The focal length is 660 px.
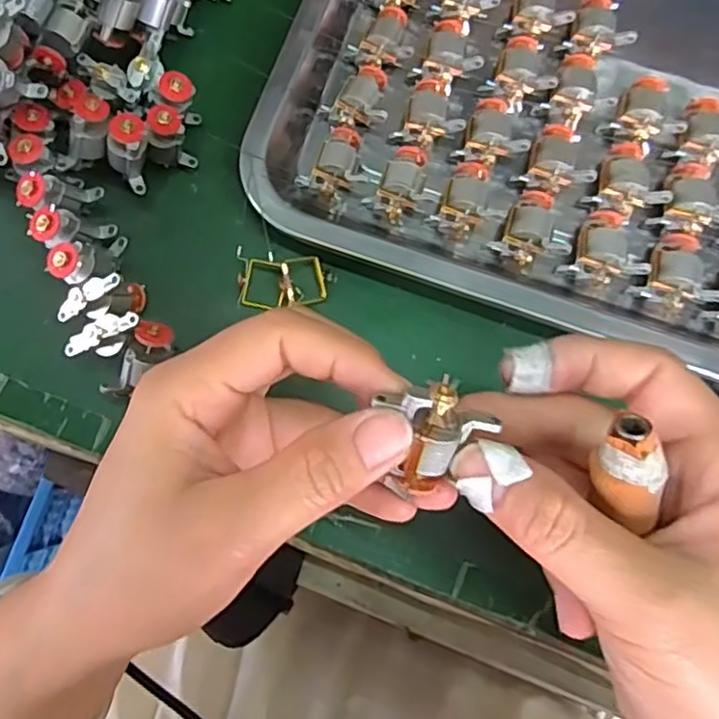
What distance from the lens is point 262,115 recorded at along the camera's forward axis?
0.930 feet

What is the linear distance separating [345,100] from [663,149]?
14.7 centimetres

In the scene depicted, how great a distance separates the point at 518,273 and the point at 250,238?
11.8 cm

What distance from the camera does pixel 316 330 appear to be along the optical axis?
0.607 feet

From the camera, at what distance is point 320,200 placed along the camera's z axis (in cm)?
30.2

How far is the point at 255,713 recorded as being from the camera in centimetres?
40.4

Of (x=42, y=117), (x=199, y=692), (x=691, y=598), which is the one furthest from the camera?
(x=199, y=692)

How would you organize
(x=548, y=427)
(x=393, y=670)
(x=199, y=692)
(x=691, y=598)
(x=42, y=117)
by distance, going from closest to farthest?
(x=691, y=598), (x=548, y=427), (x=42, y=117), (x=199, y=692), (x=393, y=670)

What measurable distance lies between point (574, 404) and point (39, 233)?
0.204m

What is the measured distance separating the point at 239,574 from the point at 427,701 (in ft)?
1.081

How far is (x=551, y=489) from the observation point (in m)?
0.181

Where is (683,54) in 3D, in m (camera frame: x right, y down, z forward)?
(0.244, -0.237, 0.519)

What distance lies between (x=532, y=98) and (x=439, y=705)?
36.7 cm

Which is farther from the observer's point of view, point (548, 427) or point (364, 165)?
point (364, 165)

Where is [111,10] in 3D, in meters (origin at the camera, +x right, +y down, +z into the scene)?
(-0.106, -0.150, 0.256)

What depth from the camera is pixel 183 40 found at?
30.3 cm

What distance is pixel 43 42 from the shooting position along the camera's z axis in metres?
0.258

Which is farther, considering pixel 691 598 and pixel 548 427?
pixel 548 427

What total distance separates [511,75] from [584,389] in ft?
0.551

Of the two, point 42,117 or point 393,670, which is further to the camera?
point 393,670

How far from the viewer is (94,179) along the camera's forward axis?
0.916 feet

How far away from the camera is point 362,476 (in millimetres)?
180

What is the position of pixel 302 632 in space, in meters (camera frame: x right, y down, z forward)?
(-0.043, 0.183, 0.481)
